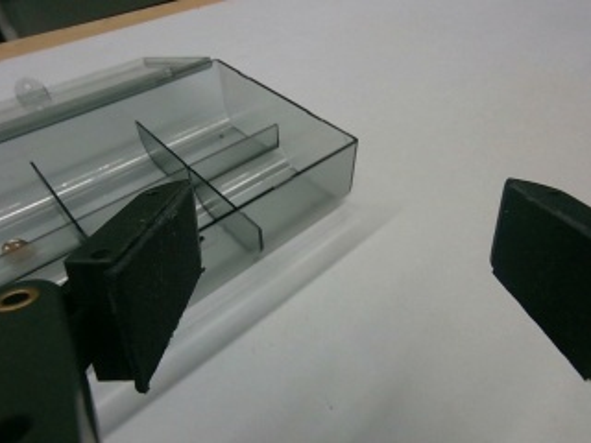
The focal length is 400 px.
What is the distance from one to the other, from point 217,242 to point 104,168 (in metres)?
0.120

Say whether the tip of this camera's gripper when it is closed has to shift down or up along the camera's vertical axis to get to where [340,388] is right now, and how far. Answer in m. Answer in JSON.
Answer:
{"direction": "down", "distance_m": 0.063}

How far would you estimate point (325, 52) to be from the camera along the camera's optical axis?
384 mm

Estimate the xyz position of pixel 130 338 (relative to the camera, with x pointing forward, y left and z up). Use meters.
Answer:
(0.073, 0.030, -0.021)

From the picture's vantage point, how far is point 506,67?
1.168 ft

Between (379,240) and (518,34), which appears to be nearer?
(379,240)

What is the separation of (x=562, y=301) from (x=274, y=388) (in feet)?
0.365

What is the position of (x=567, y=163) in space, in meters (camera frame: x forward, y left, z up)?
(0.252, -0.179, 0.038)

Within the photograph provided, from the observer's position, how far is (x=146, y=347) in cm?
7.9

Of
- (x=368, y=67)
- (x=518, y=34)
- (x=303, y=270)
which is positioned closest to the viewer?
(x=303, y=270)

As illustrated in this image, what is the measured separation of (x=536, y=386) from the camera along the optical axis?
152 mm

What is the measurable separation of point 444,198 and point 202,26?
341 millimetres

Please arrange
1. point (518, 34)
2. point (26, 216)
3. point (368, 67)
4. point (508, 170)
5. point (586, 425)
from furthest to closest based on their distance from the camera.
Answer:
1. point (518, 34)
2. point (368, 67)
3. point (508, 170)
4. point (26, 216)
5. point (586, 425)

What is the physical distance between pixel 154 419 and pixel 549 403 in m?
0.150

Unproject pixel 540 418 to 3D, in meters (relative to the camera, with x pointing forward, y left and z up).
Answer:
(0.144, -0.092, -0.074)

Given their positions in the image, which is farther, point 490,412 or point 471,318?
point 471,318

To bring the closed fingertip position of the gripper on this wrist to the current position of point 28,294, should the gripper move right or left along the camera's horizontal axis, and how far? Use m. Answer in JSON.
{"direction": "left", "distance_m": 0.061}

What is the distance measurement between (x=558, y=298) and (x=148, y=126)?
0.238m

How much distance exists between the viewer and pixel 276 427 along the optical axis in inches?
5.79

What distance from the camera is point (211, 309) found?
18.4cm

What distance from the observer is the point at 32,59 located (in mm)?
379

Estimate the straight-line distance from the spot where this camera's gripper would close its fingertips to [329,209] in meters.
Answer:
0.115

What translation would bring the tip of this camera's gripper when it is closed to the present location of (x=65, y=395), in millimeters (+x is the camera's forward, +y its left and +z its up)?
(-60, 44, -19)

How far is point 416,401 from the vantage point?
0.151 meters

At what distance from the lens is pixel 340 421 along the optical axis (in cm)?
14.7

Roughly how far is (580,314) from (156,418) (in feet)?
0.469
